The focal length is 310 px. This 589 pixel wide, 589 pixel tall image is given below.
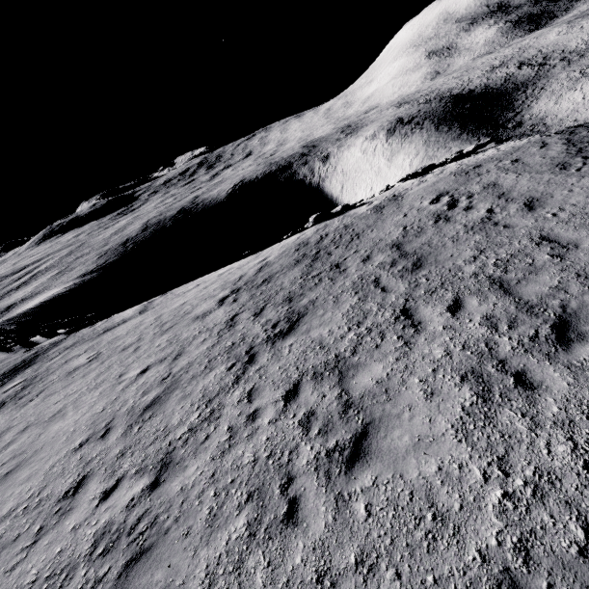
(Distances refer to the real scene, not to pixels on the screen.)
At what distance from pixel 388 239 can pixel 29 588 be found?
12173 millimetres

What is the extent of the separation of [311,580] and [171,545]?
2.42m

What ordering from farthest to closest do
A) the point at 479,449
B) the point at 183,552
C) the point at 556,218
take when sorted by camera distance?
the point at 556,218
the point at 183,552
the point at 479,449

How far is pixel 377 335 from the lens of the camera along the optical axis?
23.3 ft

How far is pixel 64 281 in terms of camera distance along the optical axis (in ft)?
256

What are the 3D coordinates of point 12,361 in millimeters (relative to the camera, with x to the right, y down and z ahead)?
(-14764, 3540, 16072)

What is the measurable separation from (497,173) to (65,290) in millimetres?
78390

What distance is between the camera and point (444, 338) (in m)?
6.27

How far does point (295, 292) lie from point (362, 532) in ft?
23.9

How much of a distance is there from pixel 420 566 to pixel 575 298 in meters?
5.51

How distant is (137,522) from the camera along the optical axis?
535cm

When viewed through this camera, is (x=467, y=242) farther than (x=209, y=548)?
Yes

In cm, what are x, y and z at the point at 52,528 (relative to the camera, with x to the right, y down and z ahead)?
(-469, 454, 593)

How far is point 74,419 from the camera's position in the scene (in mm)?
8959

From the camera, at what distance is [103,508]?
5885 millimetres

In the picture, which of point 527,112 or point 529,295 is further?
point 527,112

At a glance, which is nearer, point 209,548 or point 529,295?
point 209,548

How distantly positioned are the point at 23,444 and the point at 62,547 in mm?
4948

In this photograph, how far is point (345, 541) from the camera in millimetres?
3989

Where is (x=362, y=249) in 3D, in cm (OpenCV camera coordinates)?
(254, -167, 1146)

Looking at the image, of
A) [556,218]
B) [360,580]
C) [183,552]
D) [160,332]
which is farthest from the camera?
[160,332]

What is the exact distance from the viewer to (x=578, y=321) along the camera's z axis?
214 inches

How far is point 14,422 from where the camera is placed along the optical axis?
1020cm
